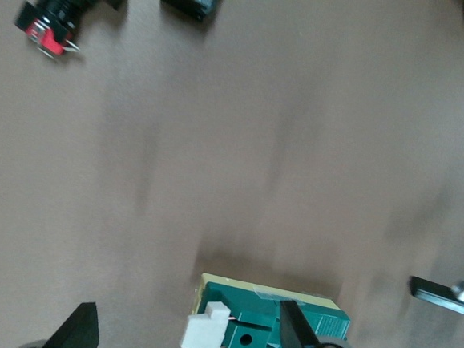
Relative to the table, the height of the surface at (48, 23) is 2.1 centimetres.
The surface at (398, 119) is 0.0 centimetres above the table.
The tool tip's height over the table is 7.8 centimetres.
